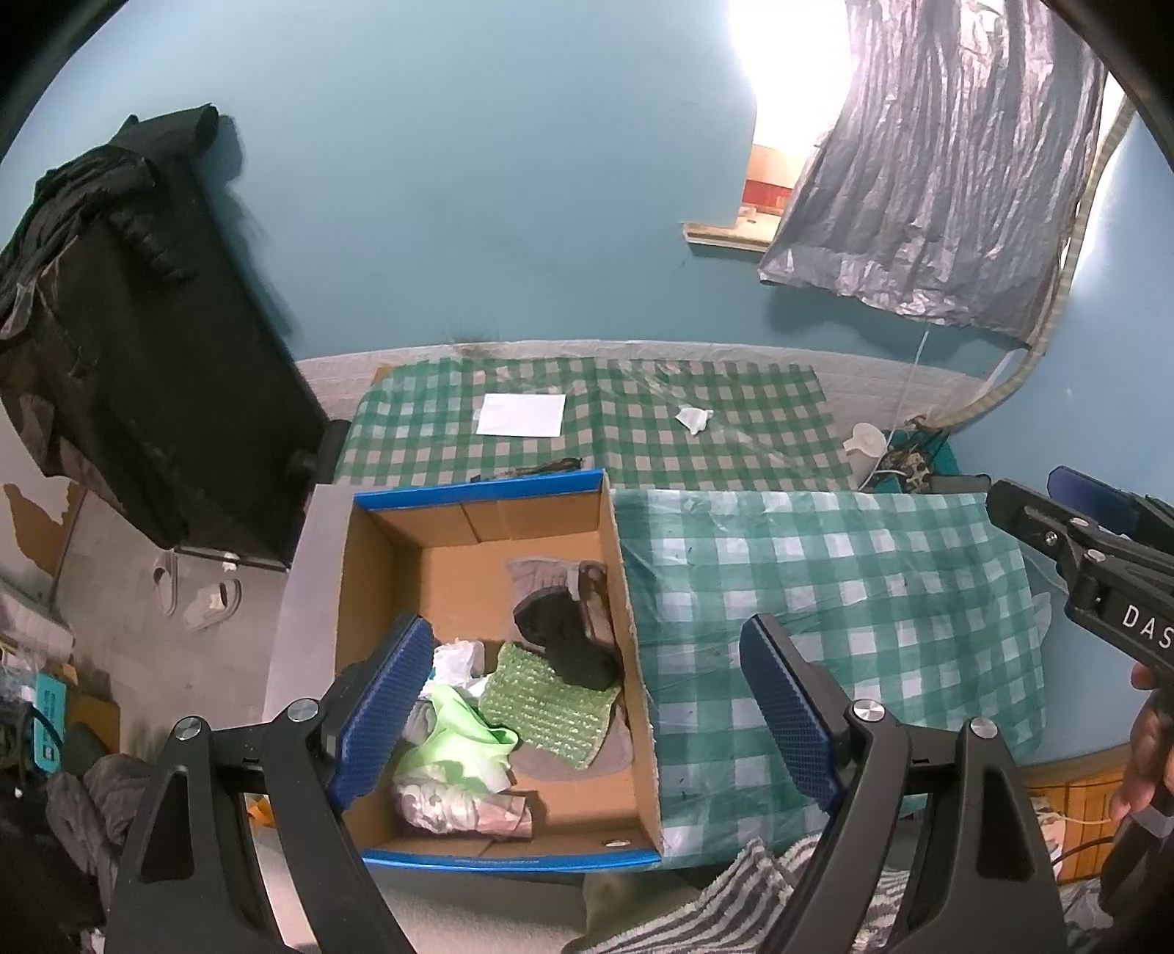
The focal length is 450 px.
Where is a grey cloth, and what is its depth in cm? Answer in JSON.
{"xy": [540, 573], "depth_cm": 37.9}
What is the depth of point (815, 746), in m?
0.07
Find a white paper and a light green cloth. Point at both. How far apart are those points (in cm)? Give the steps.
White paper: pixel (522, 415), depth: about 98.6 cm
Light green cloth: pixel (456, 742), depth: about 33.6 cm
Gap in the image plane: about 39.0 cm
Depth gap = 98.6 - 33.6 = 65.0 cm
Total distance = sqrt(gap in the image plane^2 + depth gap^2) = sqrt(39.0^2 + 65.0^2) = 75.8 cm
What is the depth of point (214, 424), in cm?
73.6
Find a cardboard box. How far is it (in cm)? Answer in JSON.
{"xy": [382, 558], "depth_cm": 40.8}
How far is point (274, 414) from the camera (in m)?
0.96
